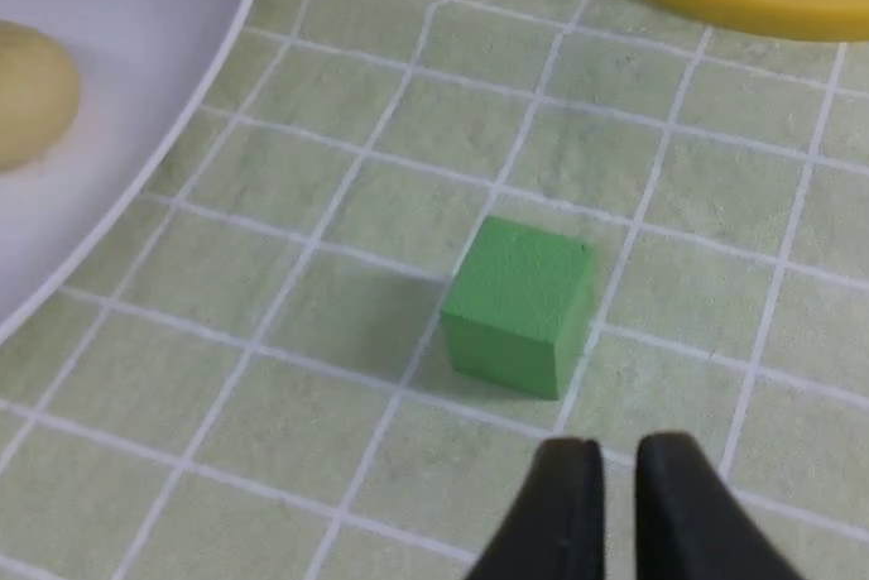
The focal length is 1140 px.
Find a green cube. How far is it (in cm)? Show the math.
Position in the image: (518, 307)
Edges: (497, 383), (540, 231)
Size in pixels = √((540 - 497)² + (383 - 231)²) = 158 px
True size ≈ 4.7 cm
Depth = focal length × true size / size in pixels = 1140 × 4.7 / 158 = 33.9 cm
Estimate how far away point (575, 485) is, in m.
0.101
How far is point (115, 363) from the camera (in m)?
0.348
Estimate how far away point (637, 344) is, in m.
0.351
